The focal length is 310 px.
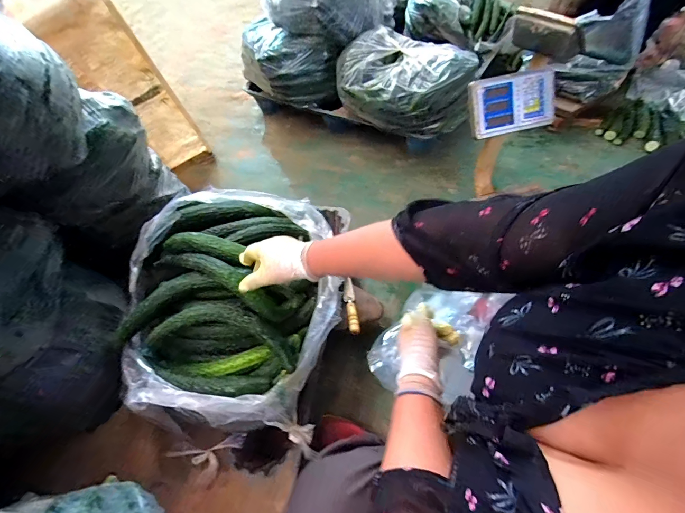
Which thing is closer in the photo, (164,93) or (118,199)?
(118,199)

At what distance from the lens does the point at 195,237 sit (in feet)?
1.97

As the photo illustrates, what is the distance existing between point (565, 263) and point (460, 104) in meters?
1.03

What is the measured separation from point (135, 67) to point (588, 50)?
1722 mm

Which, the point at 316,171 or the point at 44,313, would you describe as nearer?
the point at 44,313

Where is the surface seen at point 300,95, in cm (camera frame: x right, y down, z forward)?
(-17.8, -68.3, 133.6)

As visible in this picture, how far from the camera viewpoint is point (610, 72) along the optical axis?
1246 mm

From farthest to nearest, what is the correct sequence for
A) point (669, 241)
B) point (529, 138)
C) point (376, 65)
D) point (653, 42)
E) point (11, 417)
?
point (653, 42), point (529, 138), point (376, 65), point (11, 417), point (669, 241)

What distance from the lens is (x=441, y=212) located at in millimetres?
353

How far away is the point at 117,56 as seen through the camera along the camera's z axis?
3.402ft

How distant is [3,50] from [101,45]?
586 mm

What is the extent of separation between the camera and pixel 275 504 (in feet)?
1.88

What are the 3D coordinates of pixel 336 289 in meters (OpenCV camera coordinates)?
(-0.011, 0.067, 0.636)

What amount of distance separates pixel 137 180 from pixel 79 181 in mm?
140

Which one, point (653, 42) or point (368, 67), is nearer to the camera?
point (368, 67)

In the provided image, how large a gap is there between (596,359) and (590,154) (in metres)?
1.49

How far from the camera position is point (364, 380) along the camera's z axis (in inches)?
32.71

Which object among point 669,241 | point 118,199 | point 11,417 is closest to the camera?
point 669,241

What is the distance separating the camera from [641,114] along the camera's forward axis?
4.341 ft

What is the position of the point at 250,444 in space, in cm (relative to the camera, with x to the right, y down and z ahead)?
(-18.8, 38.4, 64.1)

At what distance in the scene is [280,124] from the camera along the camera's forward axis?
152.3cm

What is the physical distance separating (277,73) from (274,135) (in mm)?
268

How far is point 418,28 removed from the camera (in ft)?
5.24
